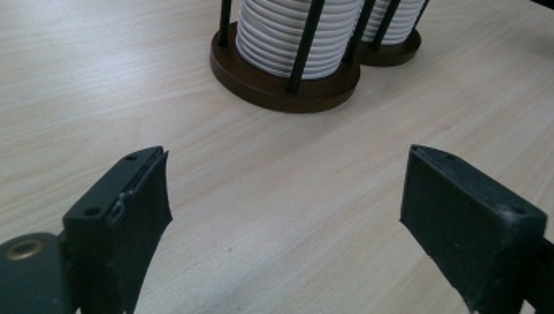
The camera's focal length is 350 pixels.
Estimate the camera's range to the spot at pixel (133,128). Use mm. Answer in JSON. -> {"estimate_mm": 186}
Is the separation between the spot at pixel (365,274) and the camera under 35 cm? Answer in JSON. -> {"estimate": true}
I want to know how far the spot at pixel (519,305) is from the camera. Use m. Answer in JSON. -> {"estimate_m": 0.072}
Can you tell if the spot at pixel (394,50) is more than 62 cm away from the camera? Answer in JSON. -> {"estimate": false}
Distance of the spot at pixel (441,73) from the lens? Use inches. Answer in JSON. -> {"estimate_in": 11.8}
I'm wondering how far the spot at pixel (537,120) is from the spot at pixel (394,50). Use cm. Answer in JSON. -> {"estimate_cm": 11.6}
